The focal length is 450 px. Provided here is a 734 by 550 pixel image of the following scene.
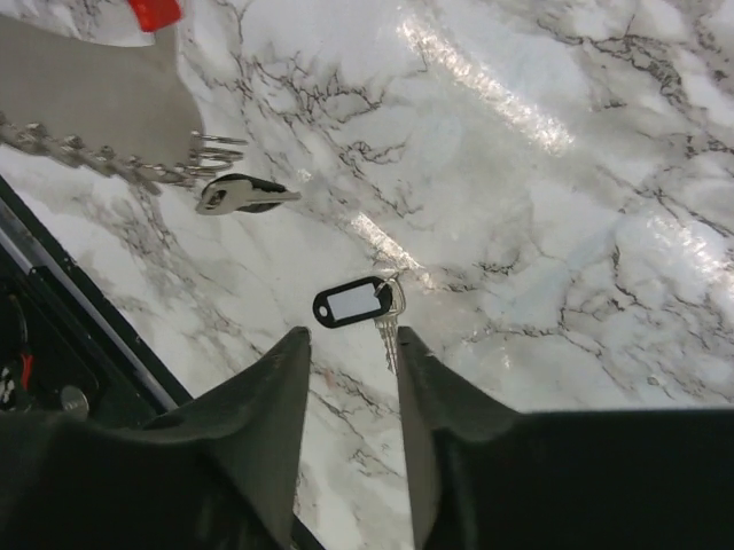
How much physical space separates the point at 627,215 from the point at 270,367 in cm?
16.5

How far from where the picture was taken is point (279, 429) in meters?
0.100

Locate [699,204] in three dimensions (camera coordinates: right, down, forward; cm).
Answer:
(13.3, -3.0, 18.0)

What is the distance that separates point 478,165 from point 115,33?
24.1 cm

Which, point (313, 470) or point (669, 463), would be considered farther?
point (313, 470)

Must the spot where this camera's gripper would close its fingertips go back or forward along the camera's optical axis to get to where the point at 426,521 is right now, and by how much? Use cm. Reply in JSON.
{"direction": "back", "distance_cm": 7.0}

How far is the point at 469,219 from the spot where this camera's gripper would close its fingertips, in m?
0.098

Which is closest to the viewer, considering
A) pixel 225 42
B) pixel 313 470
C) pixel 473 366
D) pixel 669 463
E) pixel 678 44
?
pixel 669 463

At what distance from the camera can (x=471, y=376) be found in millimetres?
228

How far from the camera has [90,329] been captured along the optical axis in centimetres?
33.6

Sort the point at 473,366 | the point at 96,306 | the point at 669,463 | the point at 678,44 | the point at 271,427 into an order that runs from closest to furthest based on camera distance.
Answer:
1. the point at 669,463
2. the point at 271,427
3. the point at 678,44
4. the point at 473,366
5. the point at 96,306

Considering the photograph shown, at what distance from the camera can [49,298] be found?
344 millimetres

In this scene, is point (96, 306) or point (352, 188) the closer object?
point (352, 188)

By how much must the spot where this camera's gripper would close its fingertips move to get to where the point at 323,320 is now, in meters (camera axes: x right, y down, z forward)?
(-0.020, 0.004, 0.105)

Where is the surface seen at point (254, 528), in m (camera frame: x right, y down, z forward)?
(-0.021, 0.045, 0.079)

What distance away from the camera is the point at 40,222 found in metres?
0.338

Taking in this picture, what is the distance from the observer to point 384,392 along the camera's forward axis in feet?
0.815

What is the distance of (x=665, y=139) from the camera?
18.1 centimetres

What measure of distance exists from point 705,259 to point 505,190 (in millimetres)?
86

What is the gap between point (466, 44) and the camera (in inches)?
7.97

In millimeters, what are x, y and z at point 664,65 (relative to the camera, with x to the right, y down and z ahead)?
(117, -84, 176)

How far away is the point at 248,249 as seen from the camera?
266 mm

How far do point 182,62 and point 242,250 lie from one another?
4.54 inches

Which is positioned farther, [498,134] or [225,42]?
[225,42]

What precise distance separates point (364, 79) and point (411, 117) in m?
0.031

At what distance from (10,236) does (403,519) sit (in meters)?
0.363

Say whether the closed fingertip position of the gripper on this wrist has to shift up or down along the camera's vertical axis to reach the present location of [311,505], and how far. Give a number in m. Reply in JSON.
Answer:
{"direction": "down", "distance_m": 0.124}
